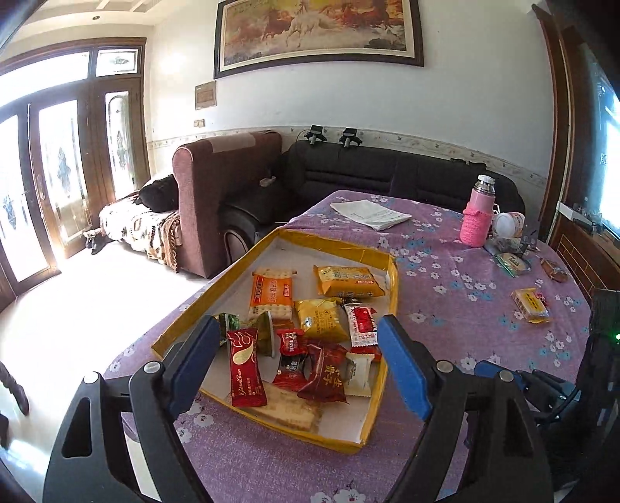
(1) If you stretched a string from the point at 191,67 straight to the point at 177,329, how long would it be?
Solution: 2.87 meters
(2) Which object, the point at 135,201 or the point at 117,175, has more distance to the camera?
Solution: the point at 117,175
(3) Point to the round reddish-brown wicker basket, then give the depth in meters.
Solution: I don't see the round reddish-brown wicker basket anywhere in the frame.
(4) Say how far the knitted sleeve at 478,217 is from the point at 230,411.
Solution: 0.63 meters
(5) Say which is more distant from the camera: the point at 257,107 or the shallow yellow cardboard tray at 340,245.
Solution: the point at 257,107
